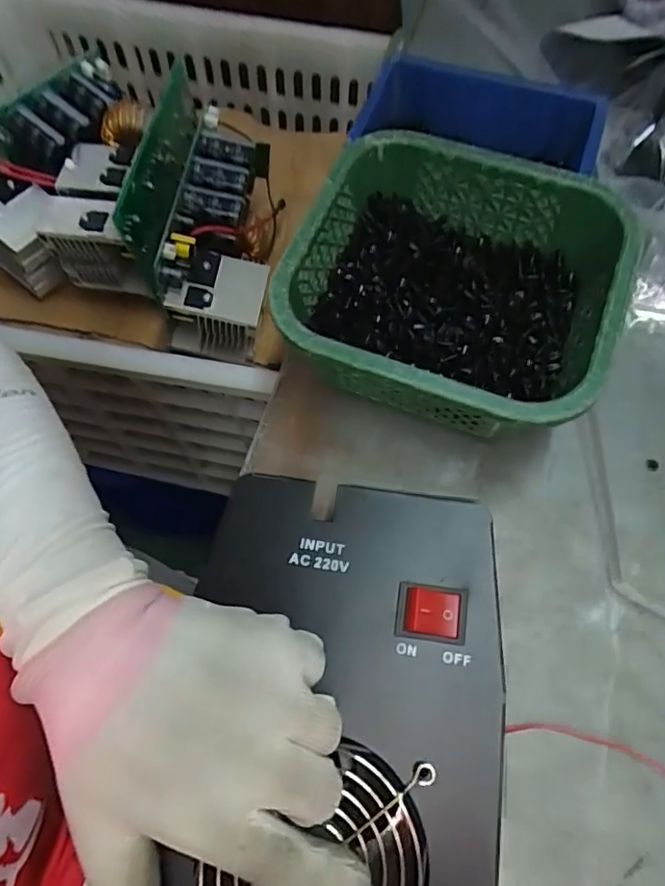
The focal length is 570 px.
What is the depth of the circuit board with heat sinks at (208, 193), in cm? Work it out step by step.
Edge pixels: (174, 63), (249, 359)
Physical span ≈ 24.6 cm
Span in pixels = √((249 − 174)² + (359 − 63)²) = 305 px
Depth = focal length × physical span / span in pixels = 570 × 24.6 / 305 = 46.0 cm
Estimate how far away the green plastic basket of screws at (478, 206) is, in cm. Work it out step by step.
Edge pixels: (297, 229), (620, 334)
Physical span ≈ 19.4 cm
Span in pixels = √((620 − 297)² + (334 − 229)²) = 340 px
Depth = focal length × physical span / span in pixels = 570 × 19.4 / 340 = 32.5 cm
